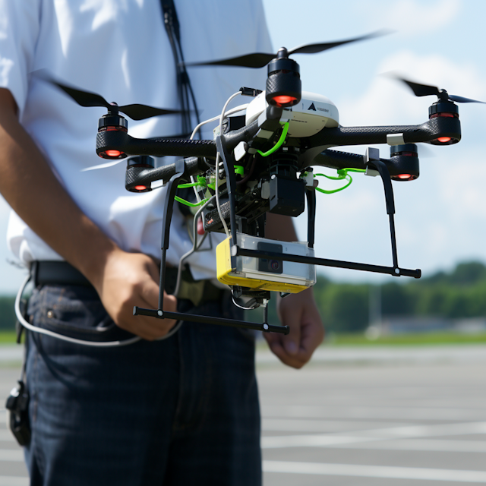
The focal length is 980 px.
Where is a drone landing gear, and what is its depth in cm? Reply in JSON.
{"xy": [162, 272], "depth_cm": 127.5}
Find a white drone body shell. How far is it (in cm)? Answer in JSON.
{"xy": [300, 114], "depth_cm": 120.8}
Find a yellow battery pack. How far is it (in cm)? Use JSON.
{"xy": [265, 266], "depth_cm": 122.5}
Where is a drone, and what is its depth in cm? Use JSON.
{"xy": [268, 175], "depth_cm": 126.2}
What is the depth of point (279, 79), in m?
1.158
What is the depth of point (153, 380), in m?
1.993
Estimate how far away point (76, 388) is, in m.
1.963
